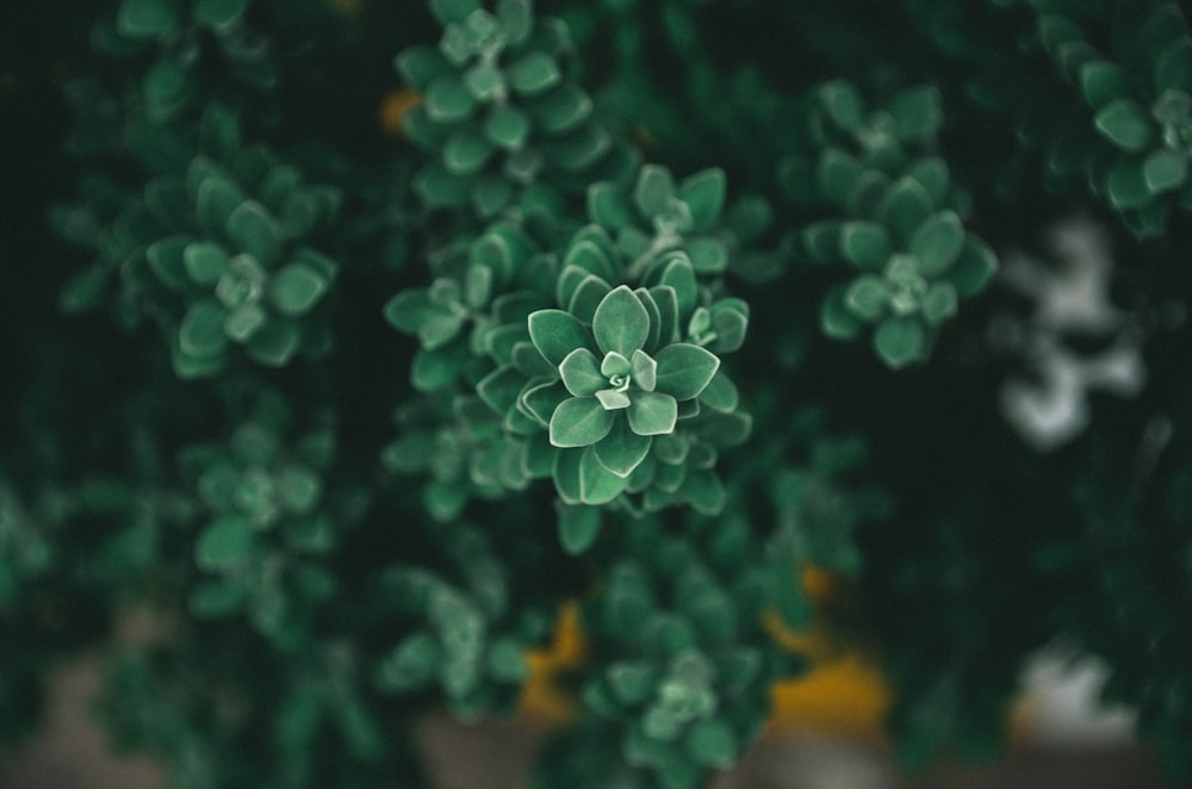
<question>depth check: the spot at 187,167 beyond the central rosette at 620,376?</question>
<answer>Yep</answer>
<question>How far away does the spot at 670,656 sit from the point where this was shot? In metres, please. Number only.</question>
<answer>0.552</answer>
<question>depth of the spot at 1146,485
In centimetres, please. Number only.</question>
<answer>59.5</answer>
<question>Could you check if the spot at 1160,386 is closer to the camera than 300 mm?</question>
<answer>Nope</answer>
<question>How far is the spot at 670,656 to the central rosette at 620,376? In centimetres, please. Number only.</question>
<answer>13.1</answer>
